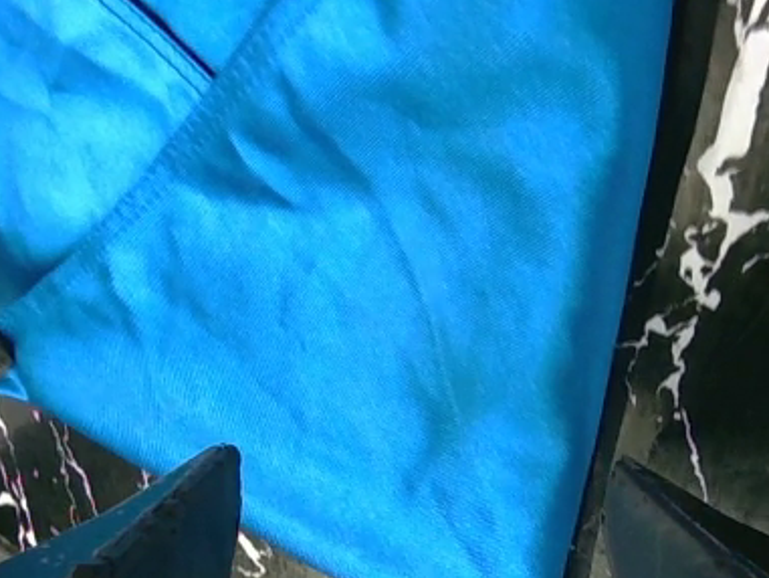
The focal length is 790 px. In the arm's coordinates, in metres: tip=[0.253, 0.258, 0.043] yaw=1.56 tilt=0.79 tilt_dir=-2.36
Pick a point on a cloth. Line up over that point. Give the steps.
Cloth: at (285, 150)
Where the gripper would land: (473, 434)
Gap right in the image ≈ -0.050 m
Gap up in the image ≈ 0.055 m
Image right, in the arm's axes = (cos(yaw), sin(yaw)) = (cos(1.56), sin(1.56)) = (0.011, 1.000)
Image up, in the arm's axes = (-sin(yaw), cos(yaw)) = (-1.000, 0.011)
Move = gap right × image right + gap up × image up = -0.050 × (0.011, 1.000) + 0.055 × (-1.000, 0.011) = (-0.056, -0.049) m
New position = tip + move = (0.253, 0.258) + (-0.056, -0.049) = (0.197, 0.209) m
Distance to move = √((-0.056)² + (-0.049)²) = 0.074 m
Already lined up (within 0.02 m)? 0.074 ≥ 0.02, so no
